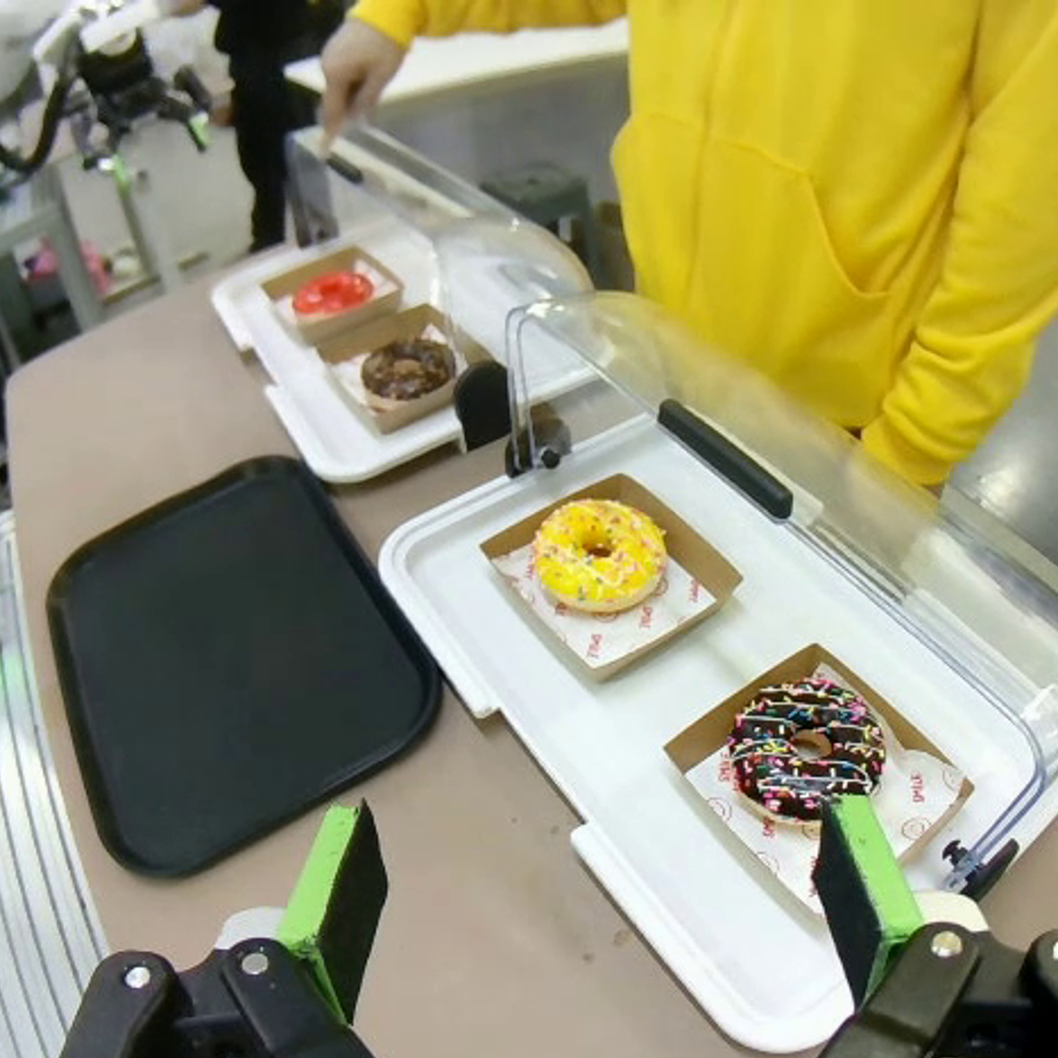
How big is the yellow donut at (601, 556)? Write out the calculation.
Actual span ≈ 9.4 cm
Opposite edges: (533, 557), (667, 557)
Apparent span = 667 - 533 = 134 px
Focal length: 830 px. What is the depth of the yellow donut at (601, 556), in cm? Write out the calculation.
Distance = focal length × actual span / apparent span = 830 × 9.4 / 134 = 58.2 cm
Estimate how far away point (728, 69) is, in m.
0.495
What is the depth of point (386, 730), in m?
0.543
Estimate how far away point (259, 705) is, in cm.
55.2
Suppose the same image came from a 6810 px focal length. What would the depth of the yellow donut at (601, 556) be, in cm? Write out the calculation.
Distance = focal length × actual span / apparent span = 6810 × 9.4 / 134 = 477.7 cm
